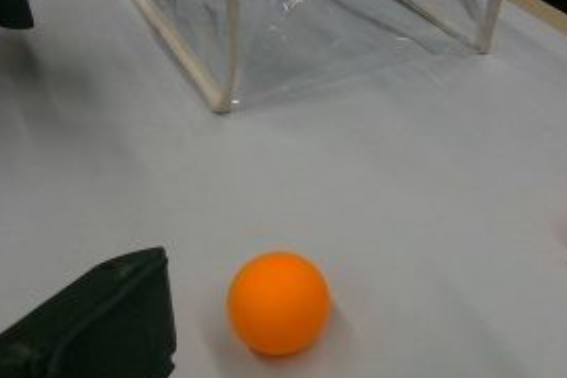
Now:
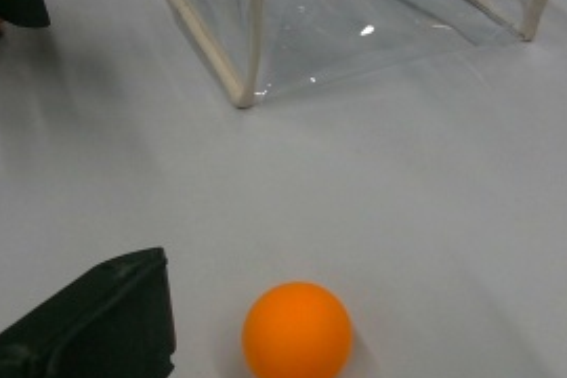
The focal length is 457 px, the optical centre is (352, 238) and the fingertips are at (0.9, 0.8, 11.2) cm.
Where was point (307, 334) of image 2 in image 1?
[288, 295]
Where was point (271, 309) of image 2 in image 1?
[255, 277]
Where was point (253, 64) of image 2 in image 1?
[230, 74]
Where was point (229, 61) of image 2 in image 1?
[208, 73]
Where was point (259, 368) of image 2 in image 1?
[244, 330]
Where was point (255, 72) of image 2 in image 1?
[232, 82]
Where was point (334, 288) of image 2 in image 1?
[313, 259]
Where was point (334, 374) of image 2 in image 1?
[315, 335]
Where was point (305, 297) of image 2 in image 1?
[286, 265]
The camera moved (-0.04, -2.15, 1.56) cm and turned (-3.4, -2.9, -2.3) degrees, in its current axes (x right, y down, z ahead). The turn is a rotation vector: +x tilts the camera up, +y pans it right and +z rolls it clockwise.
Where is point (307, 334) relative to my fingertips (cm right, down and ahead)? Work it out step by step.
Same point in image 1: (288, 295)
Lens distortion: small
Corrected for the turn = (288, 295) rotated by (3.4, 2.9, 2.3) degrees = (310, 265)
Shift in y = 265 − 334 = -69 px
Pixels from centre = 265 − 238 = 27 px
Depth = (focal length × move down − pixels from centre × move ahead) ÷ shift = (457 × (-2.15) − 27 × 1.56) ÷ (-69) = (-982.55 − 42.12) ÷ (-69) = -1024.67 ÷ (-69) = 14.9 cm
Right of the camera = (x − centre x) × depth ÷ focal length = (307 − 352) × 14.9 ÷ 457 = -1.5 cm
Down from the camera = (y − centre y) × depth ÷ focal length = (334 − 238) × 14.9 ÷ 457 = 3.1 cm
Offset = (right, down, depth) − fingertips = (-1.5, 3.1, 14.9) − (0.9, 0.8, 11.2) = (-2.4, 2.3, 3.7) cm
Between the fingers? no
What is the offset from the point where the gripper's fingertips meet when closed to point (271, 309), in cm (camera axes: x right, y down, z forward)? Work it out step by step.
Same point in image 1: (255, 277)
Lens distortion: small
Corrected for the turn = (255, 277) rotated by (3.4, 2.9, 2.3) degrees = (278, 246)
Shift in y = 246 − 309 = -63 px
Pixels from centre = 246 − 238 = 8 px
Depth = (focal length × move down − pixels from centre × move ahead) ÷ shift = (457 × (-2.15) − 8 × 1.56) ÷ (-63) = (-982.55 − 12.48) ÷ (-63) = -995.03 ÷ (-63) = 15.8 cm
Right of the camera = (x − centre x) × depth ÷ focal length = (271 − 352) × 15.8 ÷ 457 = -2.8 cm
Down from the camera = (y − centre y) × depth ÷ focal length = (309 − 238) × 15.8 ÷ 457 = 2.5 cm
Offset = (right, down, depth) − fingertips = (-2.8, 2.5, 15.8) − (0.9, 0.8, 11.2) = (-3.7, 1.7, 4.6) cm
Between the fingers? no
